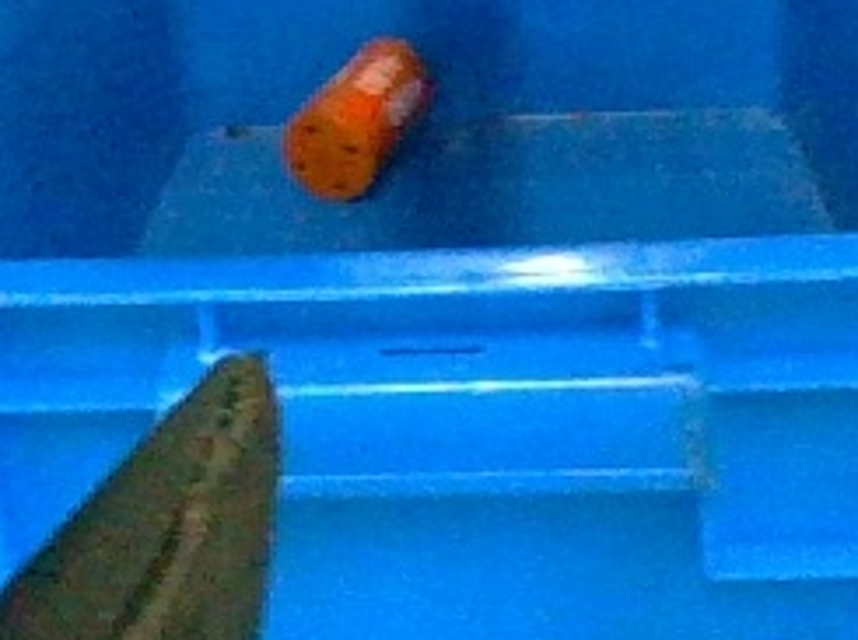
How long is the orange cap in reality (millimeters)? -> 82 mm.
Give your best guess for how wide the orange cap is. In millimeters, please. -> 43 mm.
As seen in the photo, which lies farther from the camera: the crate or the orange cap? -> The orange cap.
